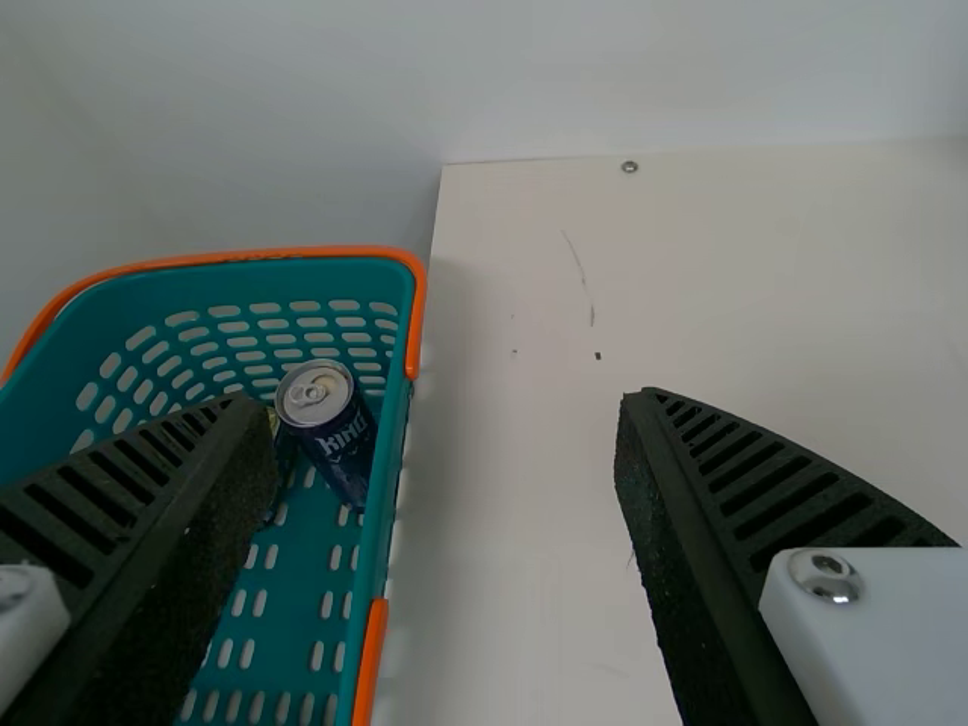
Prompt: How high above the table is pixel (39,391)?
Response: Around 4.3 centimetres.

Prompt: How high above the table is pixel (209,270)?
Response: Around 3.0 centimetres.

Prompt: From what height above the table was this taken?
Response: Around 34.1 centimetres.

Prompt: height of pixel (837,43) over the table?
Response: Around 8.7 centimetres.

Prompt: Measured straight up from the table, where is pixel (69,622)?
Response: Around 27.5 centimetres.

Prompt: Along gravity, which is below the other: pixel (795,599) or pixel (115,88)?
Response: Pixel (115,88).

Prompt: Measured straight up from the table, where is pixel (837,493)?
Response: Around 25.7 centimetres.

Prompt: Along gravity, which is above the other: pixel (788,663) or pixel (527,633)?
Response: Pixel (788,663).

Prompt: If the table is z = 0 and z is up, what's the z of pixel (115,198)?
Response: Around 0.0 centimetres.

